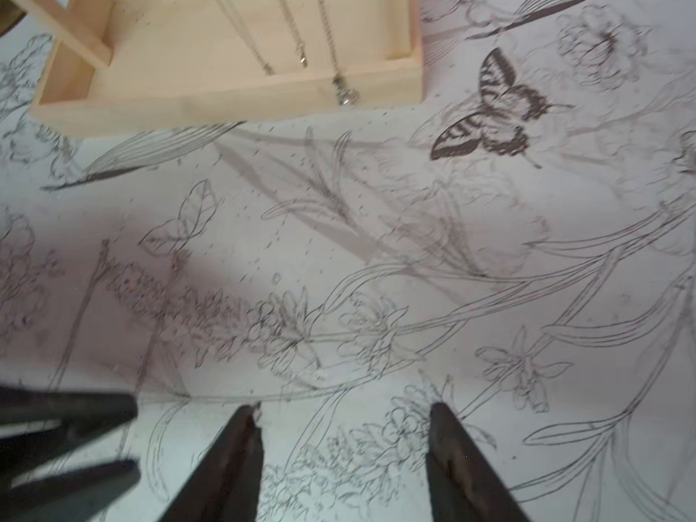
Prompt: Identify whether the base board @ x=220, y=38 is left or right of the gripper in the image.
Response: Left

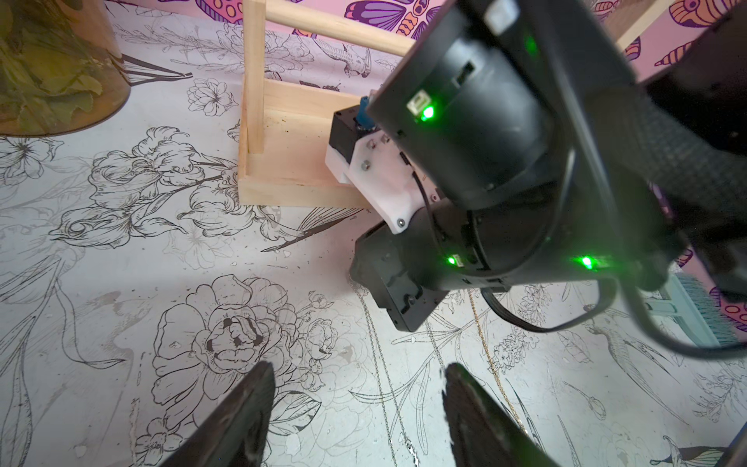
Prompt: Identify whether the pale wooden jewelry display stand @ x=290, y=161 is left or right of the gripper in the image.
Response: Left

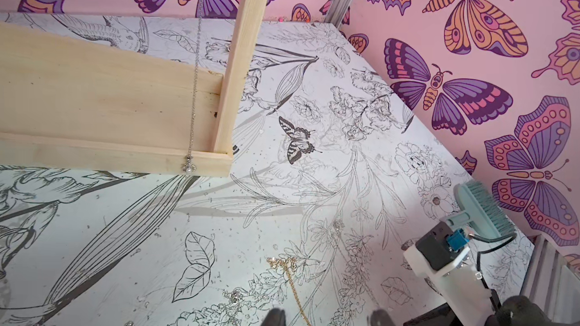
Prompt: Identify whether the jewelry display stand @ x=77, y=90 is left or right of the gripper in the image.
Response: Left

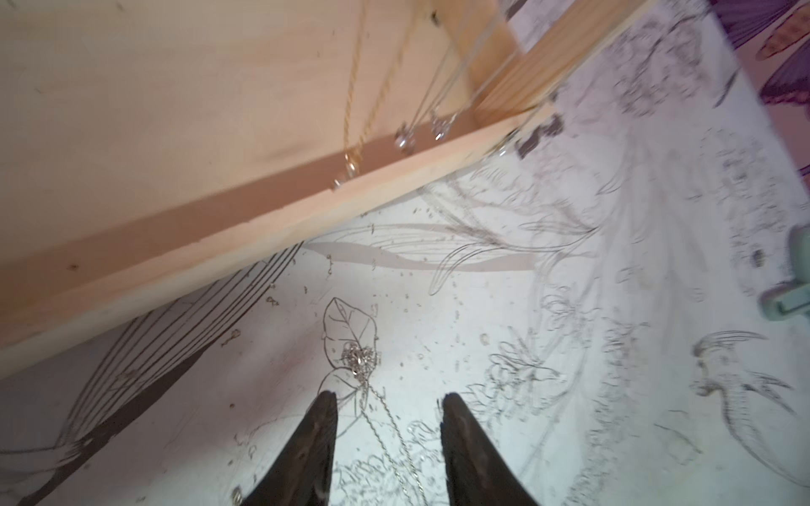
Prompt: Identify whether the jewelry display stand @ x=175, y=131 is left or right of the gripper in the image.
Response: Left

